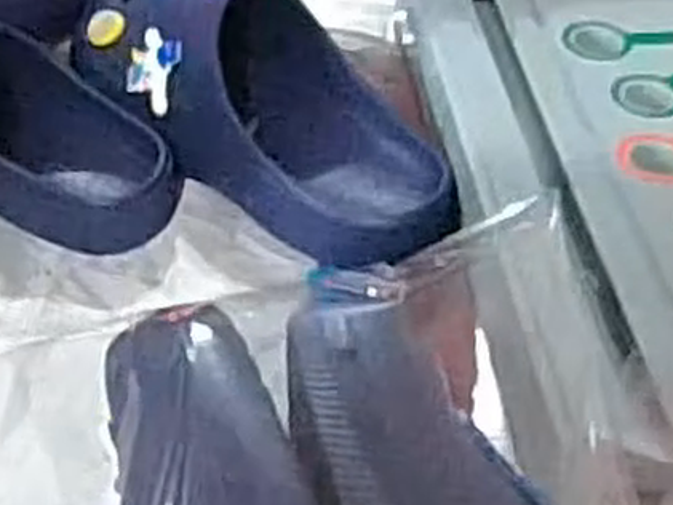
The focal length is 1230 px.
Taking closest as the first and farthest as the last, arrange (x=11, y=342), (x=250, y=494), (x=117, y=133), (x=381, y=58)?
(x=250, y=494), (x=11, y=342), (x=117, y=133), (x=381, y=58)

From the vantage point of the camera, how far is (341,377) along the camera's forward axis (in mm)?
450

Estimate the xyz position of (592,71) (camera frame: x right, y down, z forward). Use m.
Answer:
(0.143, -0.102, 0.709)

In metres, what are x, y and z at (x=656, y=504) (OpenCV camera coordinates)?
(0.139, 0.110, 0.558)

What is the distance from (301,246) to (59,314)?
0.454 feet

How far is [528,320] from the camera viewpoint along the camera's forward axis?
0.574 metres

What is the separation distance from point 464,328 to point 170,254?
16.7cm

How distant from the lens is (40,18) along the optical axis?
2.540 ft

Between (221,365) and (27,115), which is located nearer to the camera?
(221,365)

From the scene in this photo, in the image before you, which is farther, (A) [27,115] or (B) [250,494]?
(A) [27,115]

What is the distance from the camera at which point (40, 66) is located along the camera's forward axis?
722 millimetres

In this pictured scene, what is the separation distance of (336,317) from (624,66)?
30.9 centimetres

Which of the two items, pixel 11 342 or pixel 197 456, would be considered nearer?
pixel 197 456

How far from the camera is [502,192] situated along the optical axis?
0.635 meters

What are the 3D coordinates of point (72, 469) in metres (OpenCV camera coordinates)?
(-0.124, 0.102, 0.572)

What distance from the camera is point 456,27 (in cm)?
73.9

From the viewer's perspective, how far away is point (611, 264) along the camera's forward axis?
1.952 feet

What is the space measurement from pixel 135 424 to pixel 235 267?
0.226 meters

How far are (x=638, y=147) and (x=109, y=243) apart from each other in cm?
29.1

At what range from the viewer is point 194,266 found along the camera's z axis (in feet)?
2.224

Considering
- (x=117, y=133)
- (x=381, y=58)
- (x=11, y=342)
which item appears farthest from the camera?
(x=381, y=58)

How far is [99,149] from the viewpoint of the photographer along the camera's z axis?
0.727m

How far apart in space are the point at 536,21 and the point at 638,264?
21.2 centimetres
